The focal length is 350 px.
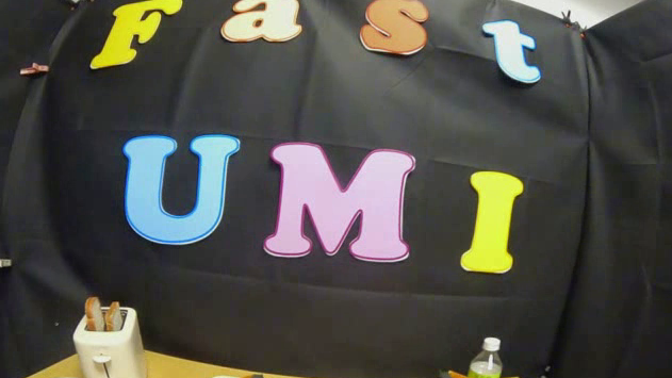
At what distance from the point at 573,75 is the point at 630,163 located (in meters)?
0.410

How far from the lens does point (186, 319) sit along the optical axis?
0.720 meters

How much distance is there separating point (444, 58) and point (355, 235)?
62.5 cm

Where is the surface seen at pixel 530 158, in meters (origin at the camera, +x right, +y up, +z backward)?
(0.544, 0.118, -0.876)

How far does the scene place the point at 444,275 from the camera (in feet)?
2.607

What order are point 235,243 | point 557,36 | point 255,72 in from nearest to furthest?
point 235,243 → point 255,72 → point 557,36

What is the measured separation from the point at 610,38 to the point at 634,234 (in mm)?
797

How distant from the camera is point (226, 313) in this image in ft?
2.395

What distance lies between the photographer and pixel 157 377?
566 millimetres

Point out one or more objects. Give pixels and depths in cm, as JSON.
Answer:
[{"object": "toaster", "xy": [111, 355], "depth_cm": 44.5}]

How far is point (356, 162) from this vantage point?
32.04 inches

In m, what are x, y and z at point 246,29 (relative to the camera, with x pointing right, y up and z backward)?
(-0.254, 0.526, -0.870)

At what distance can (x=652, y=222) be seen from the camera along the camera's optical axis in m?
0.643

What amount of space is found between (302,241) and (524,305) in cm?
63.8

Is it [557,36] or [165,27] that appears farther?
[557,36]

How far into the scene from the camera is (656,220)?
2.063 feet

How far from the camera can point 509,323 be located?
79.7 centimetres

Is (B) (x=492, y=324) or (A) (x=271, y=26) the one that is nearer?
(B) (x=492, y=324)
